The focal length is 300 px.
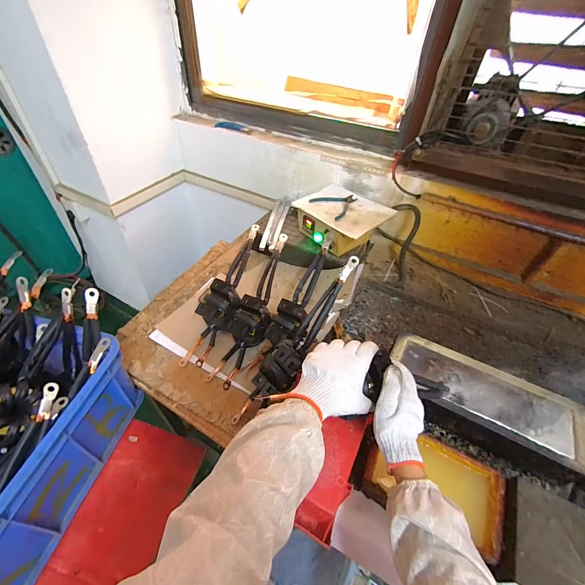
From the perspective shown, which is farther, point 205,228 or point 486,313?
point 205,228

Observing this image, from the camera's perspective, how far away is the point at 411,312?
2.677 feet

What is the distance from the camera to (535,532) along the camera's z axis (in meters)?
0.415

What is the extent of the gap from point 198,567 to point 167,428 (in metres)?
0.845

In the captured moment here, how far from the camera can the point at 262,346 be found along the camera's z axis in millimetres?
740

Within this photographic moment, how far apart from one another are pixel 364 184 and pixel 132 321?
2.608 feet

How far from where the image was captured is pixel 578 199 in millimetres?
775

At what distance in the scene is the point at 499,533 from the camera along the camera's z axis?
1.400 feet

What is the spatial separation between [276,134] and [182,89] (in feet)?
1.324

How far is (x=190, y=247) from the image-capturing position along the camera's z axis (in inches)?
53.70

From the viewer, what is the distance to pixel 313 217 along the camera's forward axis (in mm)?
895

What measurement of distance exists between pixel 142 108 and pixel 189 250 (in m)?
0.549

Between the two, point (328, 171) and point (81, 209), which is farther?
point (81, 209)

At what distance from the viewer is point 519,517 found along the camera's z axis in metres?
0.427

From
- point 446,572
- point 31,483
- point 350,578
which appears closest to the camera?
point 446,572

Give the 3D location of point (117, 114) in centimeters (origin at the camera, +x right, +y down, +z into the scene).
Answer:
(-58.3, -58.5, 98.9)

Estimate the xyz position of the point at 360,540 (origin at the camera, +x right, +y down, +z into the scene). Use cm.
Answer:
(10.4, 39.2, 45.2)

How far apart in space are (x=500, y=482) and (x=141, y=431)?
0.680 m

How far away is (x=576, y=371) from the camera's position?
691mm

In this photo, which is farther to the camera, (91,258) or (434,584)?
(91,258)

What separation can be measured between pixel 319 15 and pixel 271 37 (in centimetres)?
16.4

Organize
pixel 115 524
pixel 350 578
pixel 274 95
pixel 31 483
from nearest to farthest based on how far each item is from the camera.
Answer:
pixel 31 483, pixel 115 524, pixel 350 578, pixel 274 95

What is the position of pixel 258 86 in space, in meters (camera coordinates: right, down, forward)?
(-0.121, -0.692, 1.048)
